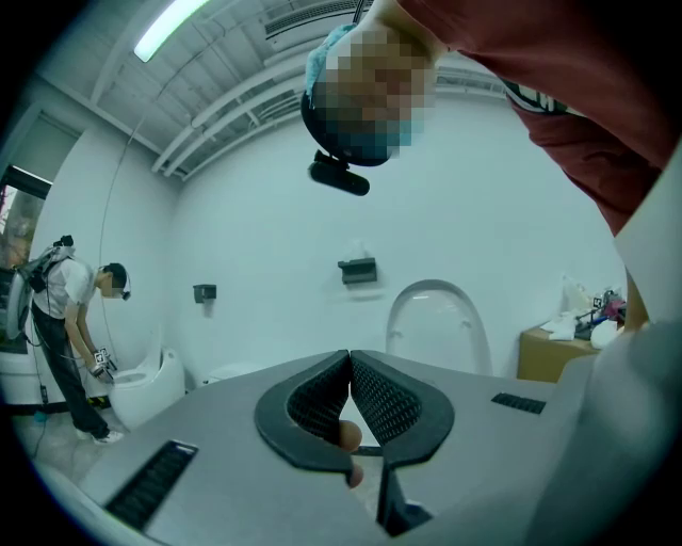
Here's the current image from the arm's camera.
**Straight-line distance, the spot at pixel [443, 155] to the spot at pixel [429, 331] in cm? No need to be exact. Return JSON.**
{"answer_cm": 102}

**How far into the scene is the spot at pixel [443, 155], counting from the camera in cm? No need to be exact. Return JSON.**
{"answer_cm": 78}

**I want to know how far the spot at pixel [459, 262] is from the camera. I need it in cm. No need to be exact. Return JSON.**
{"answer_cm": 67}

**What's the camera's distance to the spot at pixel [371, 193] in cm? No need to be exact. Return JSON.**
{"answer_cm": 83}

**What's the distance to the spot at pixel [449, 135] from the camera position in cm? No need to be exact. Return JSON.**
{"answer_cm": 79}

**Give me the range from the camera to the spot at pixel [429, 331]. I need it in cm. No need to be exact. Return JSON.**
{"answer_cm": 49}

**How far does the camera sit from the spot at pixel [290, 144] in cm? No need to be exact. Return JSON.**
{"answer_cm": 105}

